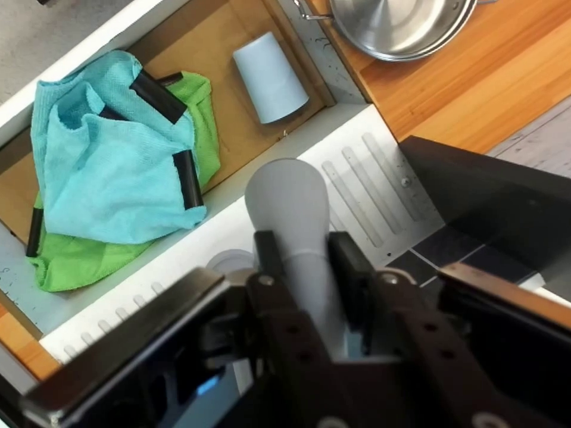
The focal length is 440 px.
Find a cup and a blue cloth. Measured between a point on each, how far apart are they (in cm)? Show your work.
Cup: pixel (271, 77), depth ≈ 36.3 cm
Blue cloth: pixel (115, 178), depth ≈ 36.8 cm
Offset in the image plane ≈ 15.6 cm
Depth offset = 36.8 - 36.3 = 0.5 cm
Total distance = √(offset in the image plane² + depth offset²) = √(15.6² + 0.5²) = 15.6 cm
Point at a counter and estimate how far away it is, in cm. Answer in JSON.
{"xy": [520, 89], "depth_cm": 31.6}
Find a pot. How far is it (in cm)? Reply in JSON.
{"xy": [398, 32], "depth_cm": 29.2}
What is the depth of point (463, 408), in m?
0.073
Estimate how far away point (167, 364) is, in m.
0.115
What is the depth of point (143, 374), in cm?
10.6
